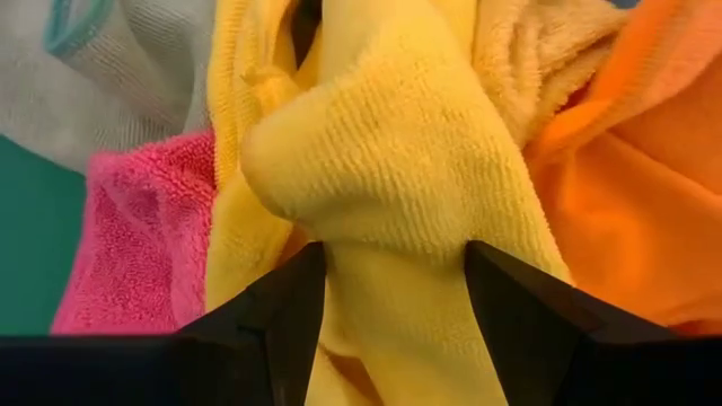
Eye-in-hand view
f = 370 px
**Question:** Is the gripper located left or right of the orange towel near (632, 179) in the camera view?
a) right b) left
**Answer:** b)

**Question:** Give the sideways direction in the photo in which the pink towel near (142, 236) must be moved to align with the gripper.
a) left b) right
**Answer:** b)

**Question:** To place the yellow towel near (394, 169) at the pink towel near (142, 236), which direction across the image would it travel, left or right?
a) right b) left
**Answer:** b)

**Question:** If the yellow towel near (394, 169) is the reference, is the orange towel near (632, 179) farther from the camera or closer?
a) closer b) farther
**Answer:** b)

**Question:** From where the camera sits, is the pink towel near (142, 236) closer or farther than the yellow towel near (394, 169)?
a) closer b) farther
**Answer:** b)

